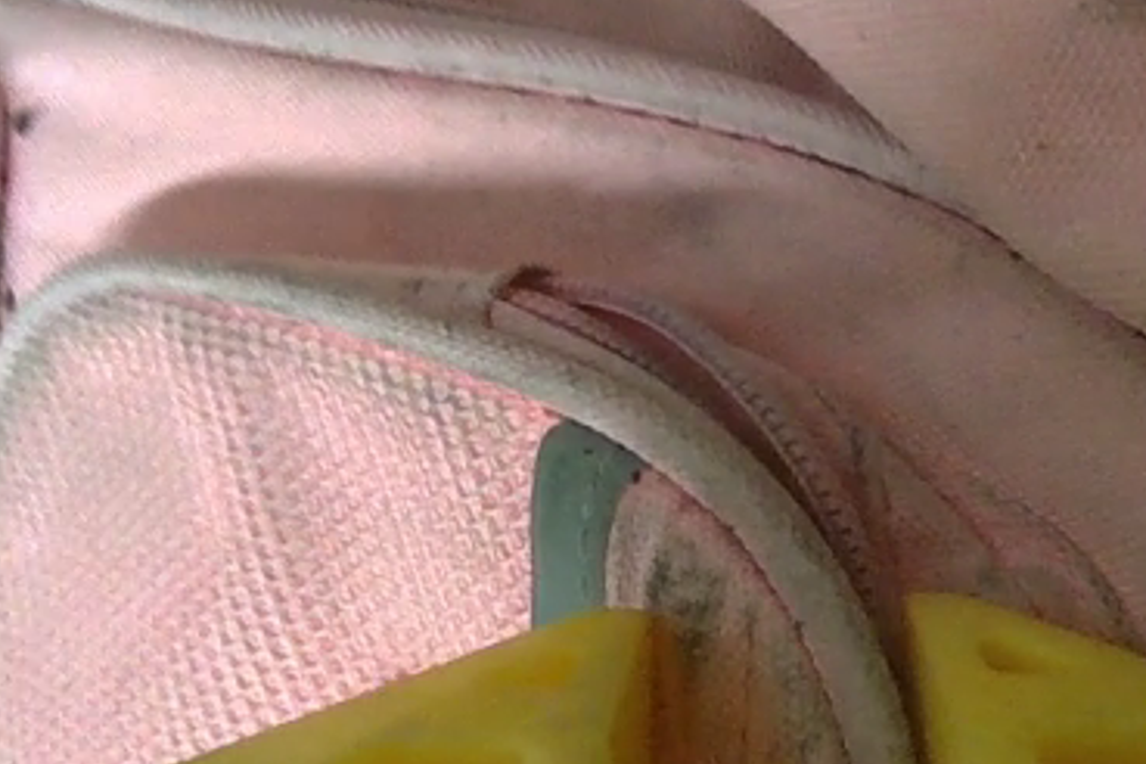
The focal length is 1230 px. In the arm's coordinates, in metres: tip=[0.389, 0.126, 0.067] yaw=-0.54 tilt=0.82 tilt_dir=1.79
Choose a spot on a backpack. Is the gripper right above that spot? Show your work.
Backpack: pixel (995, 79)
Where the gripper would land: (771, 667)
Gap right in the image ≈ 0.016 m
Gap up in the image ≈ 0.045 m
Image right, in the arm's axes = (cos(yaw), sin(yaw)) = (cos(-0.54), sin(-0.54)) = (0.858, -0.514)
Image up, in the arm's axes = (-sin(yaw), cos(yaw)) = (0.514, 0.858)
Move = gap right × image right + gap up × image up = 0.016 × (0.858, -0.514) + 0.045 × (0.514, 0.858) = (0.037, 0.030) m
Target = tip + move = (0.389, 0.126) + (0.037, 0.030) = (0.426, 0.156) m
Distance to move = √(0.037² + 0.030²) = 0.048 m
Lined up (within 0.02 m)? 0.048 ≥ 0.02, so no
